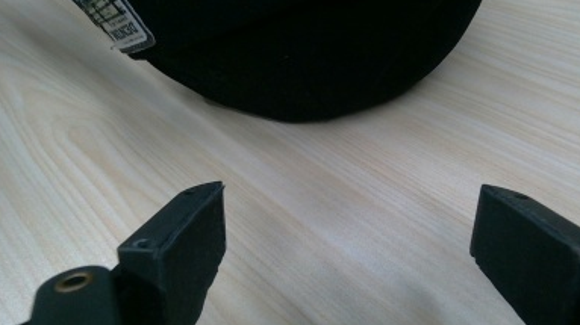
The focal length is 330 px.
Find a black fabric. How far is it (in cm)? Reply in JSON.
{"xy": [296, 58], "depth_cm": 13.2}
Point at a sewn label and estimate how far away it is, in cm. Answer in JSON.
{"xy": [108, 9], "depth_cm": 11.3}
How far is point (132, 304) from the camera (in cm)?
6.3
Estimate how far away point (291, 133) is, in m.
0.17
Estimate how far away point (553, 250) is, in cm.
6.7
